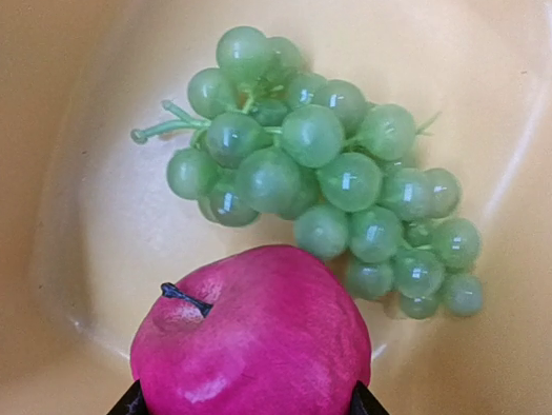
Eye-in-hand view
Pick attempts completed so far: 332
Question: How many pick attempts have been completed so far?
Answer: So far, 332 pick attempts have been completed.

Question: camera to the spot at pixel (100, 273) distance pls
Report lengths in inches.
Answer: 6.4

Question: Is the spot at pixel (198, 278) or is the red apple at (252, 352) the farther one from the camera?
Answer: spot at pixel (198, 278)

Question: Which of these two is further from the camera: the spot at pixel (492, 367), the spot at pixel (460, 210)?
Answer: spot at pixel (460, 210)

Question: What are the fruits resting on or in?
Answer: A smooth, pale orange-yellow container

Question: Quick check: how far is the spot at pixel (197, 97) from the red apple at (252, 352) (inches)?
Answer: 3.7

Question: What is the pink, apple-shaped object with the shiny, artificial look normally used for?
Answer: Decoration or display

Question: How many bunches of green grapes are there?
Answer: Just one

